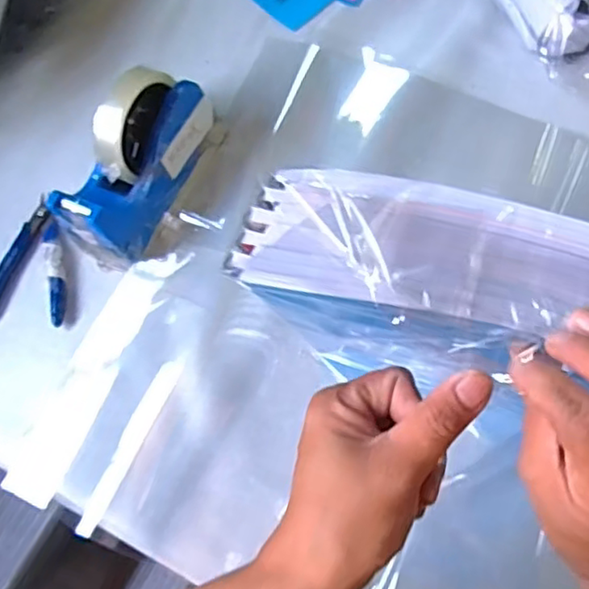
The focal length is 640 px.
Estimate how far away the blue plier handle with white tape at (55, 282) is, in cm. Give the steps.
Endpoints: (52, 225), (61, 327)
True size ≈ 8.7 cm
Size in the image = sqrt((61 - 52)^2 + (327 - 225)^2) = 102 px
Distance = focal length * true size / size in the image = 640 * 8.7 / 102 = 54.6 cm
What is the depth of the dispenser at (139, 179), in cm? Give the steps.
Endpoints: (188, 80), (88, 252)
True size ≈ 16.5 cm
Size in the image = sqrt((188 - 88)^2 + (252 - 80)^2) = 199 px
Distance = focal length * true size / size in the image = 640 * 16.5 / 199 = 53.1 cm
